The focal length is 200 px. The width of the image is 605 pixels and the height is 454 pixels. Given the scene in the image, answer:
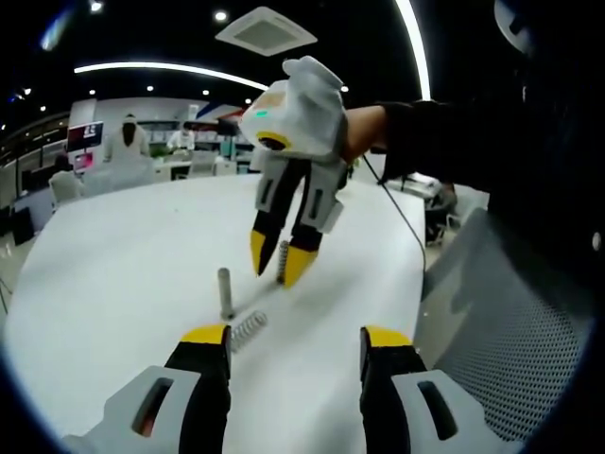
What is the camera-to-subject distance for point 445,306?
0.207 meters

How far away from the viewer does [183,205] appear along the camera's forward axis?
0.552 meters

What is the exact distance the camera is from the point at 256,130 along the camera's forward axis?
0.424 ft

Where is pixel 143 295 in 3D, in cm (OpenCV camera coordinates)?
(-19.8, 7.7, 18.5)

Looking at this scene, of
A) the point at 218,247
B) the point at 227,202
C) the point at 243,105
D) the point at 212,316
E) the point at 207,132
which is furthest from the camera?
the point at 243,105

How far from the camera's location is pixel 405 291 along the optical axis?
274mm

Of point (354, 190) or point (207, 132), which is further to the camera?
point (207, 132)

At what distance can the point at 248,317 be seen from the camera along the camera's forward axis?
19.7 cm

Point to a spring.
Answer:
[282, 260]

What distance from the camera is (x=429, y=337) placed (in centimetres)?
18.5

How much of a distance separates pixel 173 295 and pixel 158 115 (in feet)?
16.553

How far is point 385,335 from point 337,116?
154 millimetres

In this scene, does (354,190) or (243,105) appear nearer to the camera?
(354,190)

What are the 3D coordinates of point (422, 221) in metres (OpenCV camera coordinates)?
(0.506, -0.052, 0.727)

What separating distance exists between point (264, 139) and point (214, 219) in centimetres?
38.0

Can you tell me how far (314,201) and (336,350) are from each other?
14.4 cm

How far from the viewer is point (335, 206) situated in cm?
17.0

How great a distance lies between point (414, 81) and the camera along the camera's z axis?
2309mm
